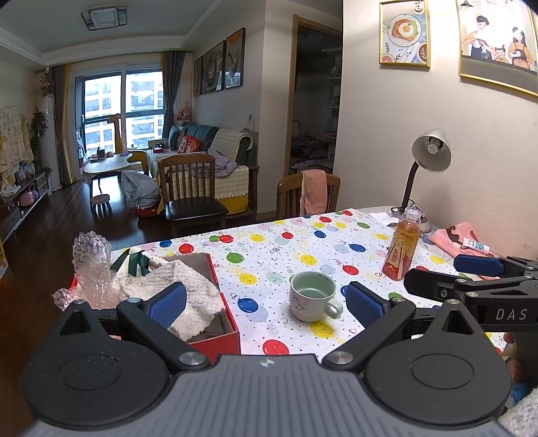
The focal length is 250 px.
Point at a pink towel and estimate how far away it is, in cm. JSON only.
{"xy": [314, 179], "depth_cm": 137.7}
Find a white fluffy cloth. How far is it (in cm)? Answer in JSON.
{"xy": [204, 302], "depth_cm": 34.8}
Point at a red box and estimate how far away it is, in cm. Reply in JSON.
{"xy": [228, 342], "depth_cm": 30.8}
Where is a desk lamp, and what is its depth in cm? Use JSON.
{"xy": [430, 149], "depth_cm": 66.9}
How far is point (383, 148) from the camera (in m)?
1.137
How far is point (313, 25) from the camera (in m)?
1.923
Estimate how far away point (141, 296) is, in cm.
33.9
